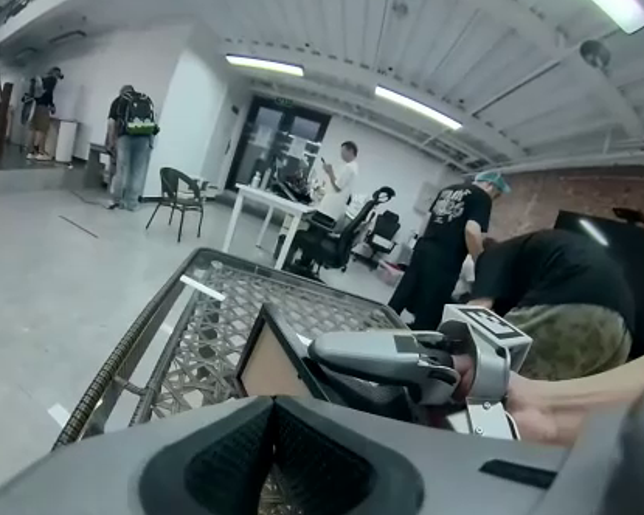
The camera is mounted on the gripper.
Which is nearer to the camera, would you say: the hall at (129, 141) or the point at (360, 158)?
the hall at (129, 141)
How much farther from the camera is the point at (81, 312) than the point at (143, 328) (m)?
0.54 meters
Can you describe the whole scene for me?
The view shows a large indoor workspace with white walls, a pale floor and a brick wall on the right. Several people stand or bend over around the room, and there is a white desk with office chairs in the background. In the foreground, black gripper jaws point toward a woven surface, with another handheld device close by.
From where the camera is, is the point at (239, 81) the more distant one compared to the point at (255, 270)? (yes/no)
yes
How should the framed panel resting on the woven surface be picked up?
Grip it gently by its edge.
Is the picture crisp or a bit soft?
A bit soft, with wide-angle distortion.
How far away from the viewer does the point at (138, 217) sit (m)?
2.20 meters
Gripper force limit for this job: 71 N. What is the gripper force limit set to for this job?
The gripper force limit is set to 71 N.
